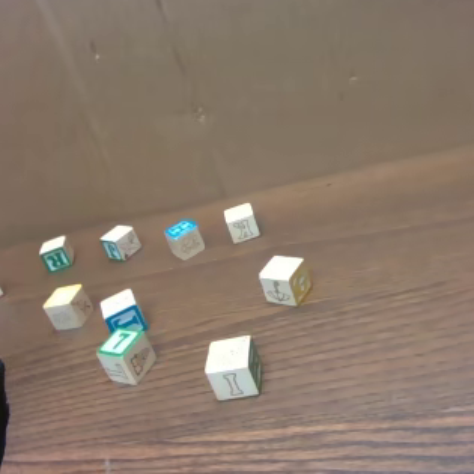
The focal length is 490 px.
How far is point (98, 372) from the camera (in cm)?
40.6
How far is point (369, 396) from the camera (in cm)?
30.7
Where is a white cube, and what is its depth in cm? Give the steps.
Location: (232, 366)
Edge pixels: (228, 338), (238, 398)
Size in pixels = sqrt((238 - 228)^2 + (398 - 338)^2) = 61 px
Real size: about 4.0 cm
Depth = focal length * real size / size in pixels = 490 * 4.0 / 61 = 32.1 cm
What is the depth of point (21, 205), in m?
0.722
